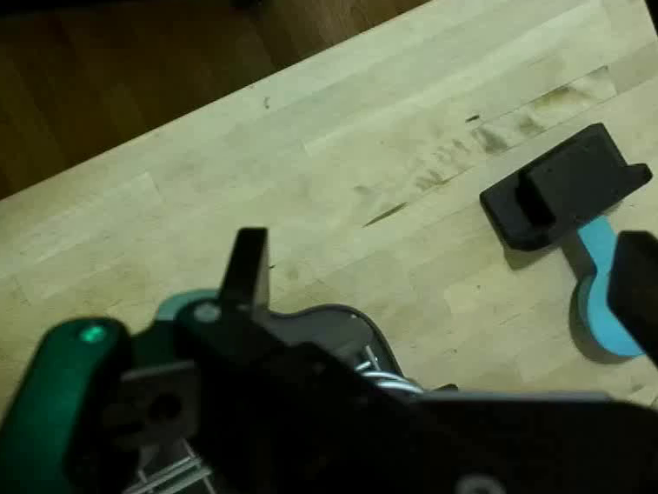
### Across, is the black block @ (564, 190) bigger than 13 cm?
No.

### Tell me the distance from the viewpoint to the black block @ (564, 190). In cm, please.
About 41.5 cm.

